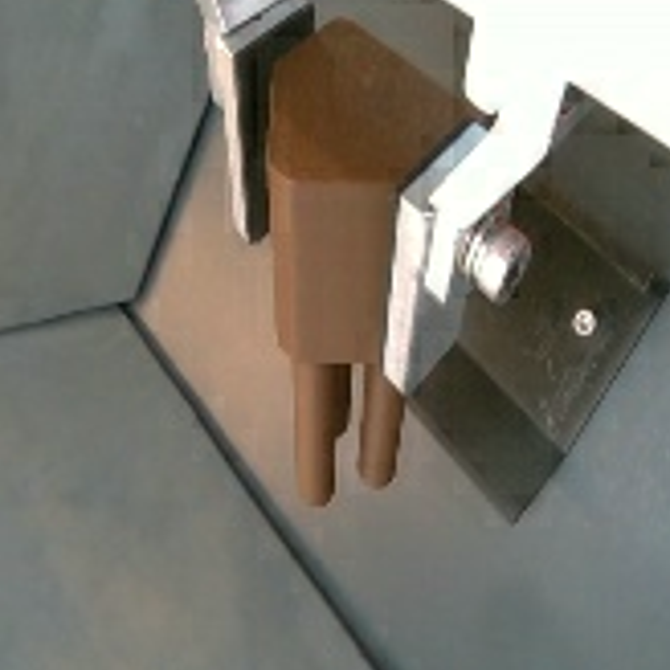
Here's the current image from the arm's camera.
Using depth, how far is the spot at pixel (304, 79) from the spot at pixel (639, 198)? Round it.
0.23 metres

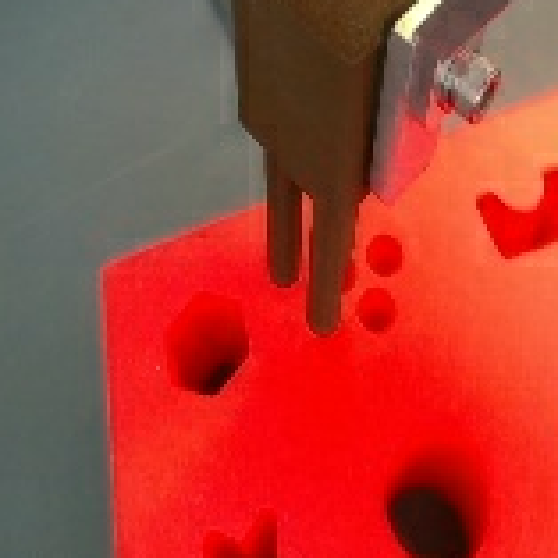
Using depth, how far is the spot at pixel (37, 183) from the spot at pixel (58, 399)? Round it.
0.12 metres

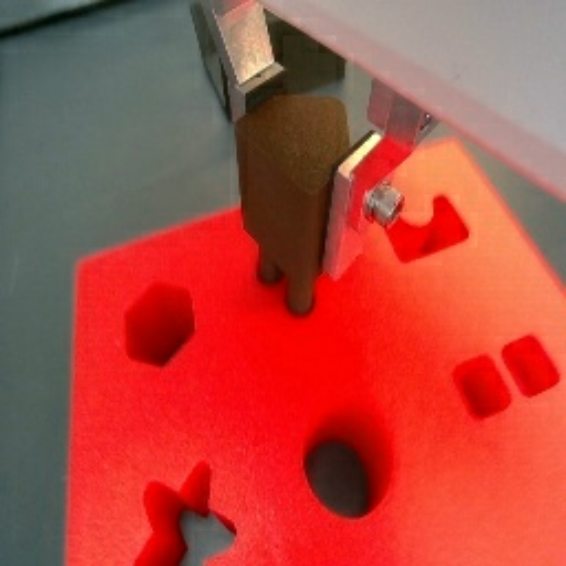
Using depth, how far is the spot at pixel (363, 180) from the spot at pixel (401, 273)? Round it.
0.07 metres

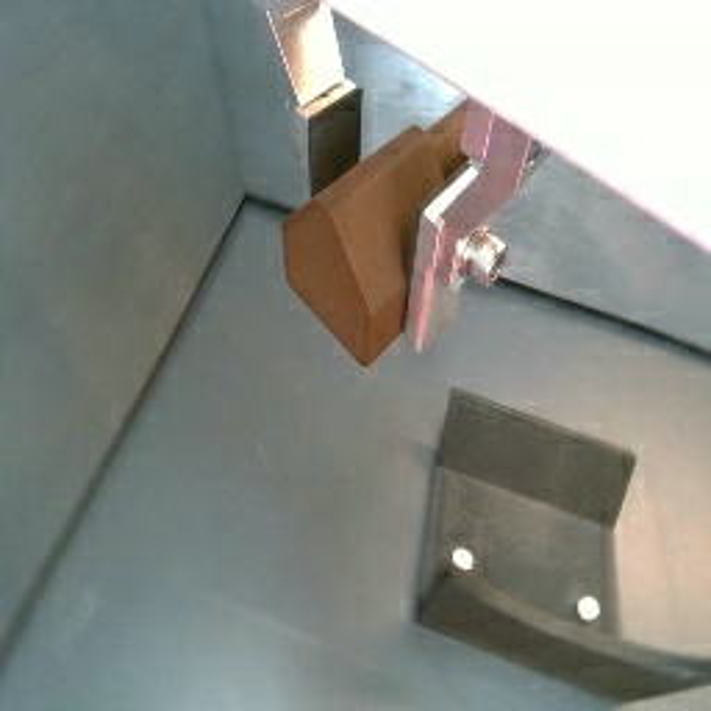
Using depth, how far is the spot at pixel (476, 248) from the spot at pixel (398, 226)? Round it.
0.03 metres

